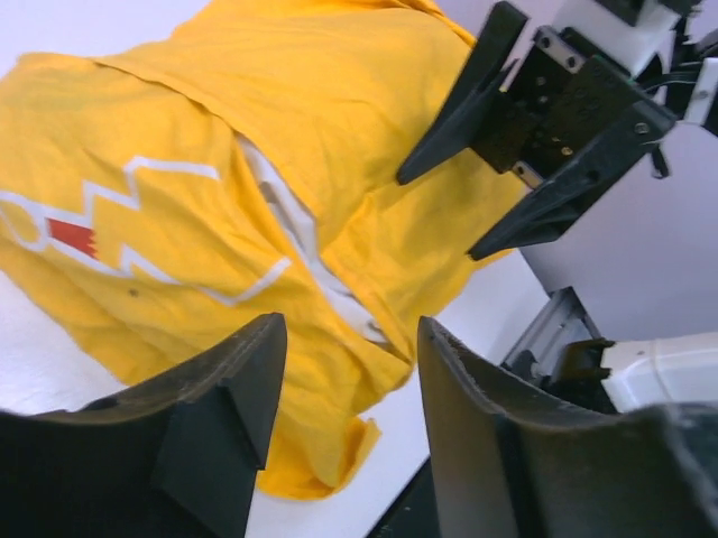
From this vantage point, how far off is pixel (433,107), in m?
approximately 0.354m
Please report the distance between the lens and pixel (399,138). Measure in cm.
approximately 32.4cm
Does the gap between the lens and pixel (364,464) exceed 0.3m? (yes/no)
yes
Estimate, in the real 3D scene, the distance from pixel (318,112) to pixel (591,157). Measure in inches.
approximately 6.8in
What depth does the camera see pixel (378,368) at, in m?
approximately 0.291m
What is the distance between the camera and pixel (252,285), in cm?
approximately 25.2cm
